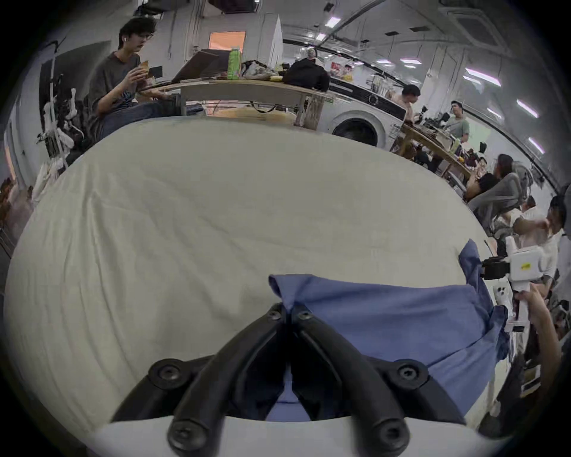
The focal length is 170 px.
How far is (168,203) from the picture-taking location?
0.224m

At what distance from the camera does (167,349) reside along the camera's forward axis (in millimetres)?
109

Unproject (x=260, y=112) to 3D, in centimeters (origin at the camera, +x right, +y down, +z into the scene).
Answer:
(-21.0, -96.0, 117.2)

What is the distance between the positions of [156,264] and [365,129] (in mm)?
1277

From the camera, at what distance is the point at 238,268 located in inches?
7.23

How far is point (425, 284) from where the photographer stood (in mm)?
213

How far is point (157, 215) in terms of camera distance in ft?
0.670

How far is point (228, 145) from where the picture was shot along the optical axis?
39.3 cm

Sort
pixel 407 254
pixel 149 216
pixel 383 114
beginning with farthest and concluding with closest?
pixel 383 114 → pixel 407 254 → pixel 149 216

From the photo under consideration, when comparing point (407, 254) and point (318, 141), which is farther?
point (318, 141)

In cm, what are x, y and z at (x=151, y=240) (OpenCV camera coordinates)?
(-17.6, 1.5, 17.8)

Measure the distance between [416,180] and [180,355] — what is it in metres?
0.846

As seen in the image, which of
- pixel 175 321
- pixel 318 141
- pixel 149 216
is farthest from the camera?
pixel 318 141

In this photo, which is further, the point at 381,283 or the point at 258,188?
the point at 258,188

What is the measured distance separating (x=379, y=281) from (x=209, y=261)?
0.729 feet

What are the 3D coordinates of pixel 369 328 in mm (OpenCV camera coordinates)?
(84, 100, 137)

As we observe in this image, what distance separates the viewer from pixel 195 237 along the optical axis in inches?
7.75

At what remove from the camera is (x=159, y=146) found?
0.347 meters

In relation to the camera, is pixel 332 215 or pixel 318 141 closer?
pixel 332 215

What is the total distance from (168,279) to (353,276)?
0.737 ft

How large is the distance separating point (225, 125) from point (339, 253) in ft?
1.947

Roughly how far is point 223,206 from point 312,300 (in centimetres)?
18.5

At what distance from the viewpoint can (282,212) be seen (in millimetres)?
257
